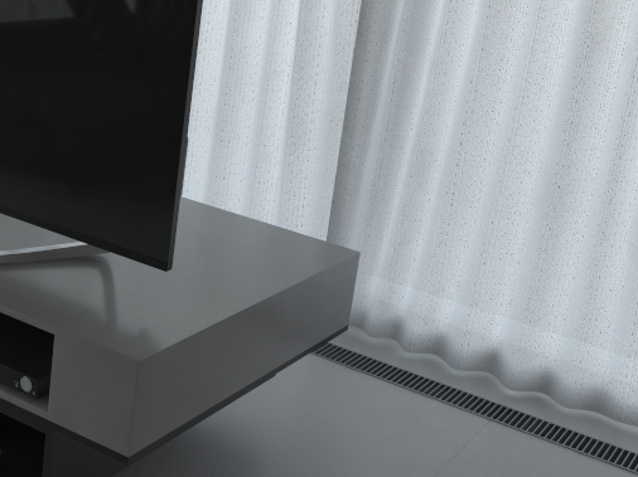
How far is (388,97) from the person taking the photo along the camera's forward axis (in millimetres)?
3224

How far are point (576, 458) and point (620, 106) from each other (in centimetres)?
92

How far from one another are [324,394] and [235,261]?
73 centimetres

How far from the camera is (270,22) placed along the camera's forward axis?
3.43 metres

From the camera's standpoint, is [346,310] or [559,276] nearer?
[346,310]

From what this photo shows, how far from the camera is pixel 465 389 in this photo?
3247mm

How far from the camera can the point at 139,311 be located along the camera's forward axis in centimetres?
213

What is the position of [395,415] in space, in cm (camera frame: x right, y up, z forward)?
(20, -47, 302)

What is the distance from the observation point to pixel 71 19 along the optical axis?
2.10 m

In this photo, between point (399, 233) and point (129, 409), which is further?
point (399, 233)

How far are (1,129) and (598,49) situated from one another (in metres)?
1.57

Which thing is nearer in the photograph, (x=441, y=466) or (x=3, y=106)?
(x=3, y=106)

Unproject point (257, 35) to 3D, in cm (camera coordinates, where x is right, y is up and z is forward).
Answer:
(-19, 64, 350)

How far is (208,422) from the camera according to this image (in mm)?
2818

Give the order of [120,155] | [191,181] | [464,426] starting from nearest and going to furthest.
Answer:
1. [120,155]
2. [464,426]
3. [191,181]

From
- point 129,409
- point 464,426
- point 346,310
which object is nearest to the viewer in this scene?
point 129,409

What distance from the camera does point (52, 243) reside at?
2.41m

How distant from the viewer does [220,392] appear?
7.31 feet

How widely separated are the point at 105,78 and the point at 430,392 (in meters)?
1.54

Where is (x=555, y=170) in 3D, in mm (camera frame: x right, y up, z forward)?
(633, 186, 3059)

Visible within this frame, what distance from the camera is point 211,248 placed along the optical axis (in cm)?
254

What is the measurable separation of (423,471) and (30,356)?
3.50 ft

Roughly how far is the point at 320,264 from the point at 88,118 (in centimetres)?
68
